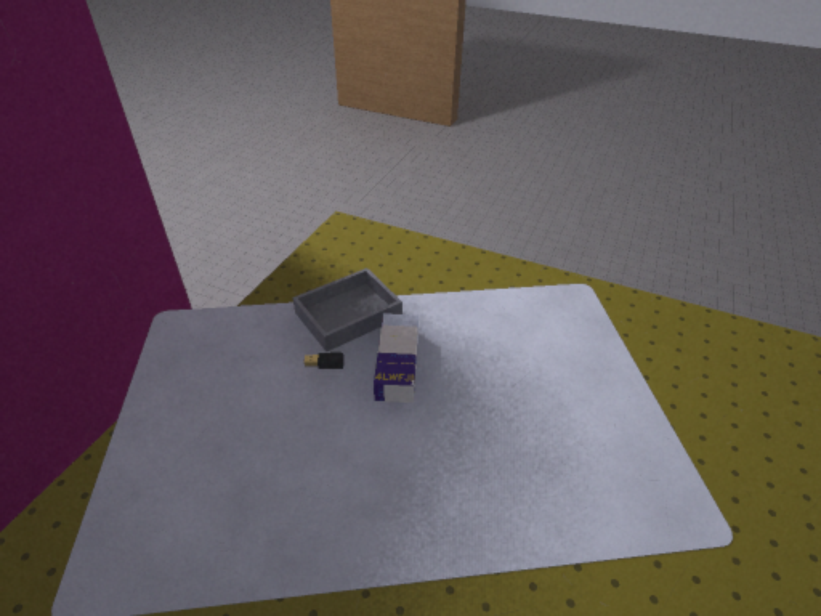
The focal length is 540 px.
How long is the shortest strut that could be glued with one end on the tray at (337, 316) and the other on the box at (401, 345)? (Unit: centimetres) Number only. 0.6
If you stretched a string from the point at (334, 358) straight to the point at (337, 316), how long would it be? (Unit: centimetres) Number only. 6.1
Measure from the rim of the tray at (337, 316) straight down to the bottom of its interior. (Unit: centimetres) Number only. 1.6
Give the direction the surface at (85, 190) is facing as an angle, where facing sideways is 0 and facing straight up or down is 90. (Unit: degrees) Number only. 0
